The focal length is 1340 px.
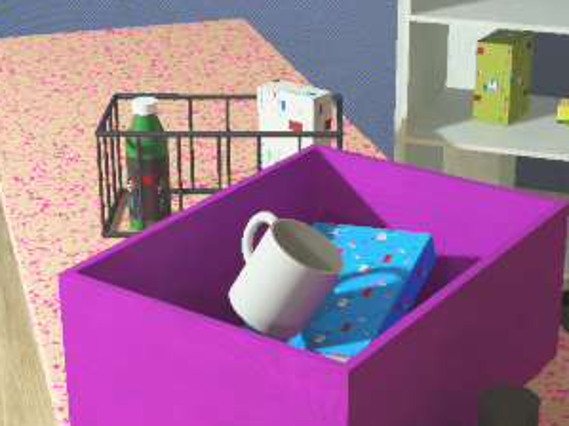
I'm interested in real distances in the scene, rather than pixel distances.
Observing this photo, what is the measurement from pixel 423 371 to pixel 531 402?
9.4 centimetres

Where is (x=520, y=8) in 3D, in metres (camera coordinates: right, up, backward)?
(0.411, 0.357, -2.330)

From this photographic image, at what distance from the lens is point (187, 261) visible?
4.265ft

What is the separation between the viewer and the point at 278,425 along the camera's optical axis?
106.4 cm

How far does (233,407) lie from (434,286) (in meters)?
0.395

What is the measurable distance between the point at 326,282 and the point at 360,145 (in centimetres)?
76.9

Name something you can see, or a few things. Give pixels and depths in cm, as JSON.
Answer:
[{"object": "bottle", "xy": [149, 166], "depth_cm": 163.2}, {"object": "mug", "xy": [280, 280], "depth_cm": 119.3}]

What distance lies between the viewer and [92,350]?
1.169 m

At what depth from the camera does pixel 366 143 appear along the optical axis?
195.6cm

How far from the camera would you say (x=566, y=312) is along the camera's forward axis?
2.584m

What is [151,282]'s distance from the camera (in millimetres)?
1259

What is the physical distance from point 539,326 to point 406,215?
19.1 centimetres

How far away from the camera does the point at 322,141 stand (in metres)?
1.634

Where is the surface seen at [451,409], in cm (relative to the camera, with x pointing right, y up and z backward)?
(14.8, -17.4, -117.9)

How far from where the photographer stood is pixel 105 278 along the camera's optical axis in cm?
120.2
